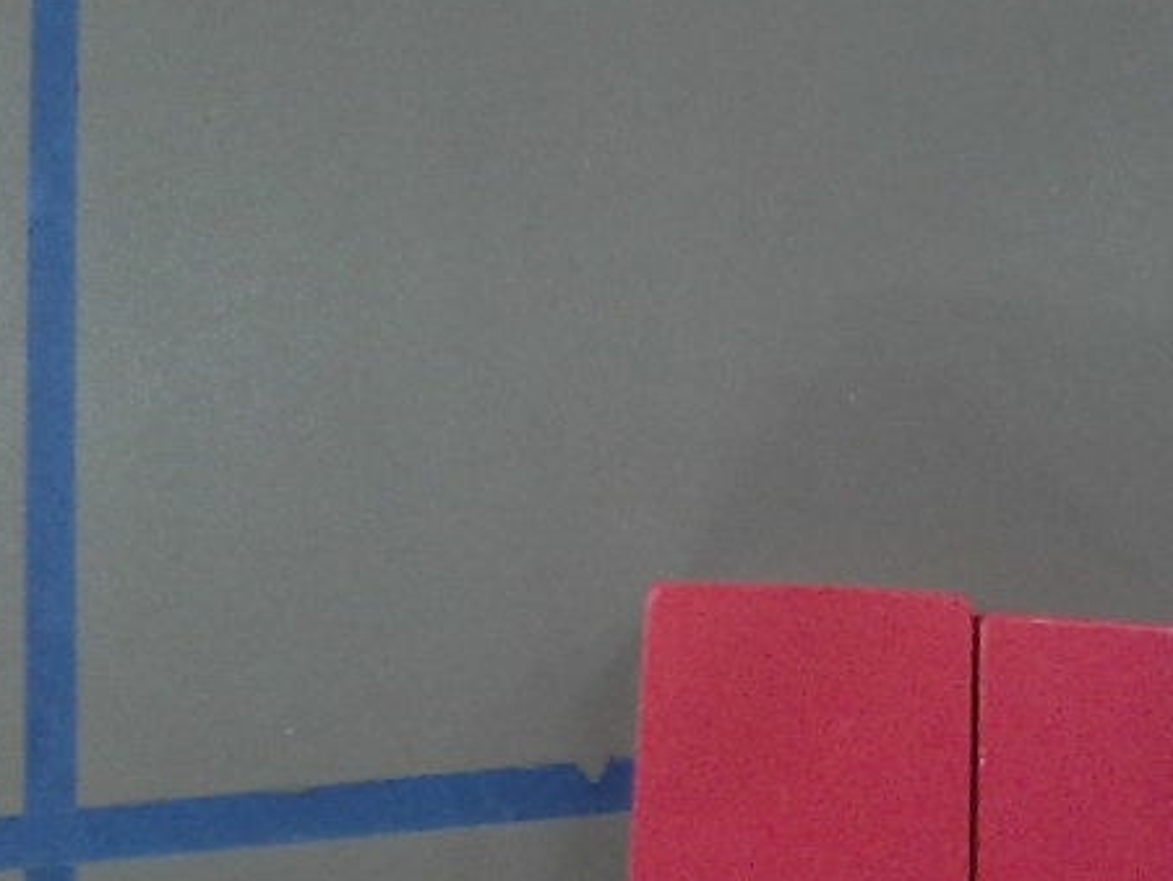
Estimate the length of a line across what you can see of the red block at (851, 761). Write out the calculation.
Actual span ≈ 5.1 cm
Edge pixels: (640, 753), (971, 767)
Span in the image = √((971 − 640)² + (767 − 753)²) = 331 px
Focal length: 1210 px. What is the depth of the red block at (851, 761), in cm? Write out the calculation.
Distance from the camera = focal length × actual span / span in the image = 1210 × 5.1 / 331 = 18.6 cm
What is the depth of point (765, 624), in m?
0.191
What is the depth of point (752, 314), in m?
0.243
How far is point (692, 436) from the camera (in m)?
0.239
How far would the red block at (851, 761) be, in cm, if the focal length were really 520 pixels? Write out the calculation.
Distance from the camera = focal length × actual span / span in the image = 520 × 5.1 / 331 = 8.0 cm
